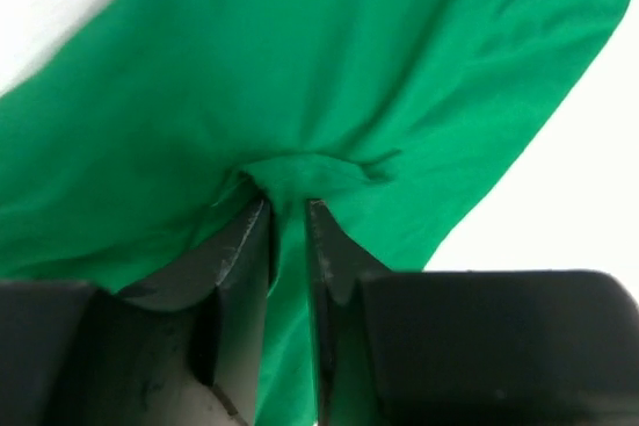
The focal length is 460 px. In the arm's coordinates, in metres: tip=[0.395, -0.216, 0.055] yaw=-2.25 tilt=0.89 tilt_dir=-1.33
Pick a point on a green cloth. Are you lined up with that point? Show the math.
Green cloth: at (361, 37)
Spot straight below the gripper: (274, 199)
Offset right in the picture ≈ 0.043 m
Offset up in the picture ≈ 0.055 m
Picture right, in the arm's axes = (cos(yaw), sin(yaw)) = (cos(-2.25), sin(-2.25)) = (-0.628, -0.778)
Picture up, in the arm's axes = (-sin(yaw), cos(yaw)) = (0.778, -0.628)
Move = offset right · picture right + offset up · picture up = 0.043 · (-0.628, -0.778) + 0.055 · (0.778, -0.628) = (0.016, -0.068) m
Target = tip + move = (0.395, -0.216) + (0.016, -0.068) = (0.411, -0.284) m
Distance to move = √(0.016² + (-0.068)²) = 0.070 m
Lined up (within 0.02 m)? 0.070 ≥ 0.02, so no
